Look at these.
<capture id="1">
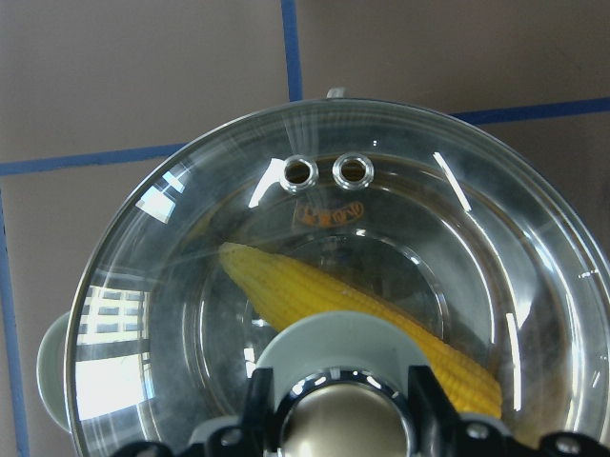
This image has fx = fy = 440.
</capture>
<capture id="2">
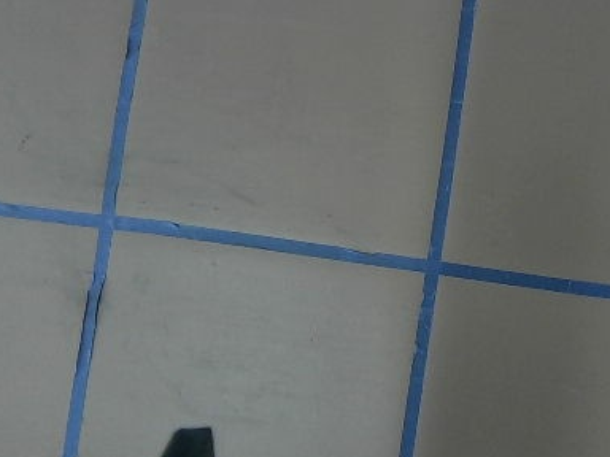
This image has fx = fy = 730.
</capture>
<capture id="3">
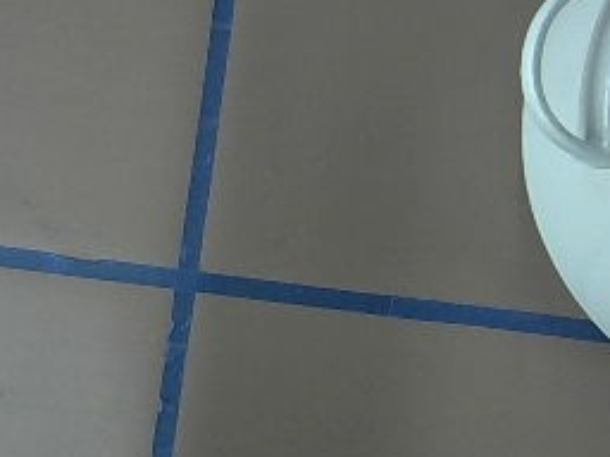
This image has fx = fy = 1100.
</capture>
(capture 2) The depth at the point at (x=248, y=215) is 54 centimeters.
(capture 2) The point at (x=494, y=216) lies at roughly 52 centimeters from the camera.
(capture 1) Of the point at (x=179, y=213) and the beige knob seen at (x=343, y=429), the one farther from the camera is the point at (x=179, y=213).
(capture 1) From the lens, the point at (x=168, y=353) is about 23 centimeters away.
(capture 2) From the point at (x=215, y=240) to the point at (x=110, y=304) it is 9 centimeters.
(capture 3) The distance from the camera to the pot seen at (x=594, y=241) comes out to 46 centimeters.
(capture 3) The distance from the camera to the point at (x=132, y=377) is 52 centimeters.
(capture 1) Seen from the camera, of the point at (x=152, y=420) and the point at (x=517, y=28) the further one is the point at (x=517, y=28).
